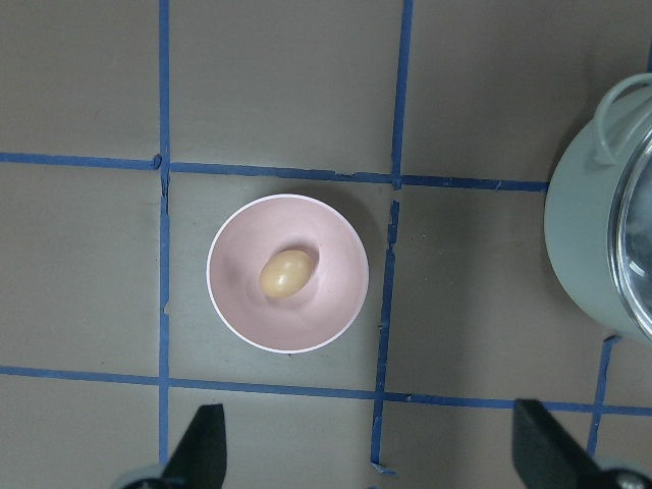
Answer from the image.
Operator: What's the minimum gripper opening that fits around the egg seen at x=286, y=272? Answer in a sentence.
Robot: A grasp on the egg seen at x=286, y=272 requires a jaw opening of about 58 millimetres.
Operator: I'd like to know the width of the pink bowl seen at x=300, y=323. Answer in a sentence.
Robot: The true width of the pink bowl seen at x=300, y=323 is 153 millimetres.
